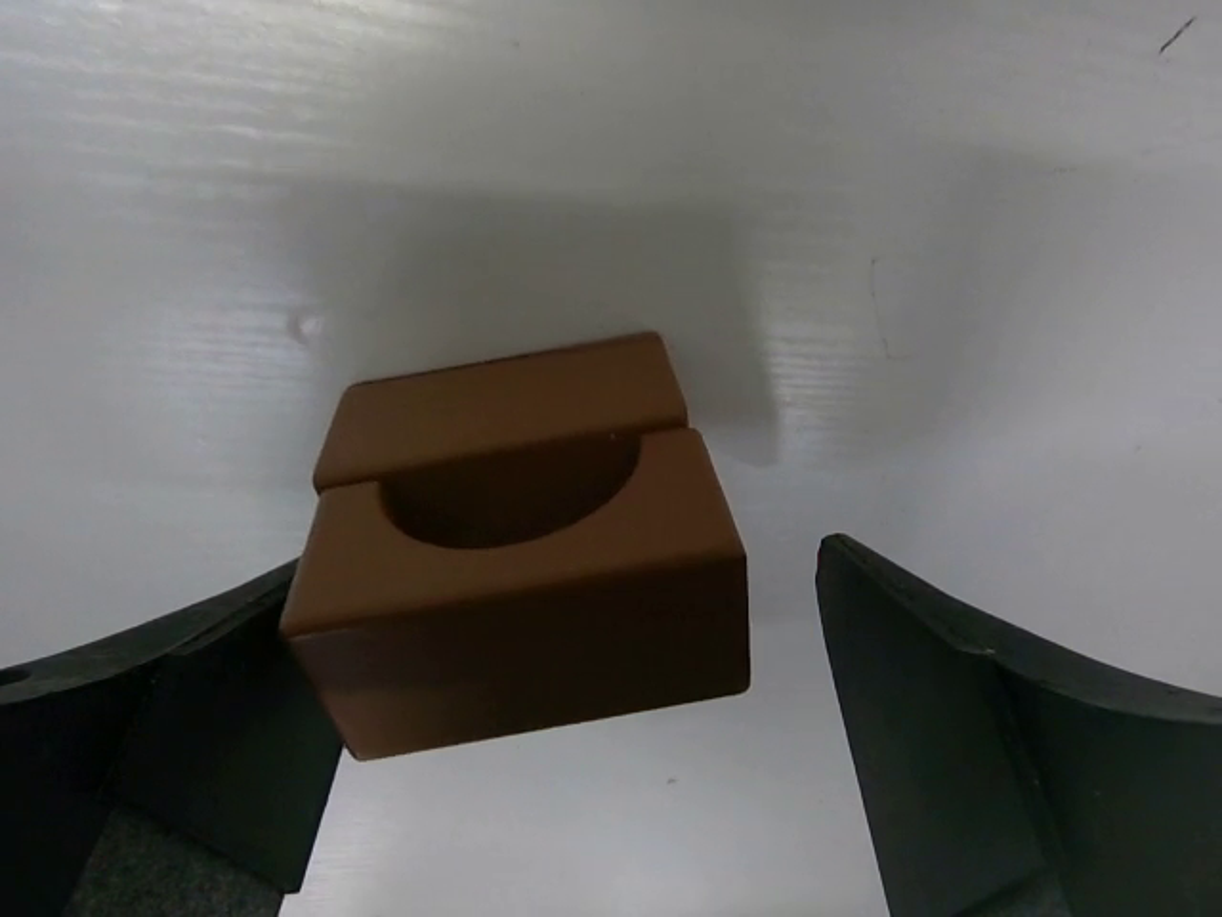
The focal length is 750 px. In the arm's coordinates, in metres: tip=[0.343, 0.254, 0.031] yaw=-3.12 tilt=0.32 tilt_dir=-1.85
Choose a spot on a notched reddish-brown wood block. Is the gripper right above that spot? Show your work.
Notched reddish-brown wood block: at (537, 572)
Where the gripper would land: (598, 549)
Error right in the picture ≈ -0.009 m
Error up in the picture ≈ 0.031 m (measured parallel to the ground, though from here the point appears below the landing spot)
Picture right, in the arm's axes = (cos(yaw), sin(yaw)) = (cos(-3.12), sin(-3.12)) = (-1.000, -0.022)
Picture up, in the arm's axes = (-sin(yaw), cos(yaw)) = (0.022, -1.000)
Move = error right × picture right + error up × picture up = -0.009 × (-1.000, -0.022) + 0.031 × (0.022, -1.000) = (0.010, -0.031) m
Target = tip + move = (0.343, 0.254) + (0.010, -0.031) = (0.353, 0.223) m
Length of the move = √(0.010² + (-0.031)²) = 0.033 m
Lined up (within 0.02 m)? 0.033 ≥ 0.02, so no
